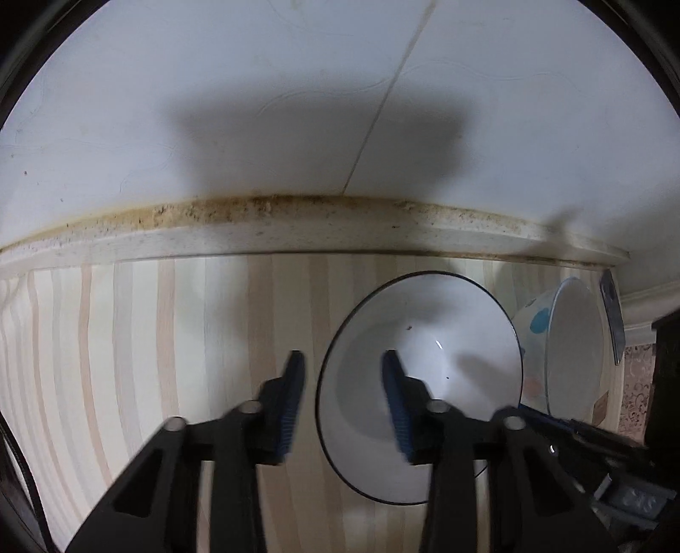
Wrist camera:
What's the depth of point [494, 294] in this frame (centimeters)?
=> approx. 19.2 cm
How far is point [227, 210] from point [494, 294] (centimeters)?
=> approx. 20.4 cm
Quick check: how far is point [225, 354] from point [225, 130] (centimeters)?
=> approx. 12.1 cm
